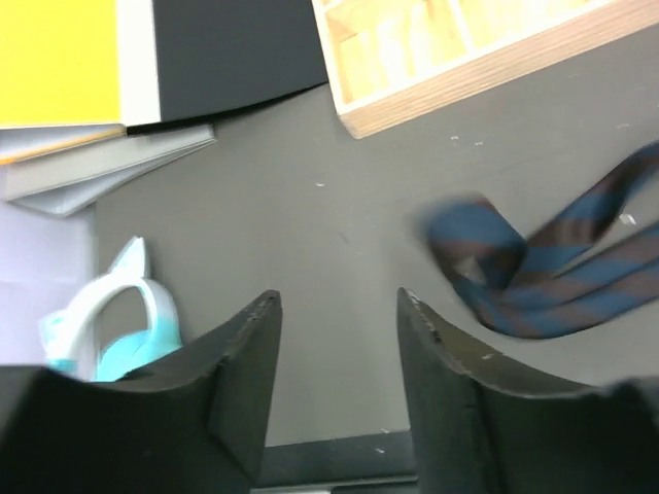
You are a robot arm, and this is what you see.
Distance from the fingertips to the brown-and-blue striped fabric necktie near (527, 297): 208 mm.
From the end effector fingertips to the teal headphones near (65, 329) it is 445 mm.
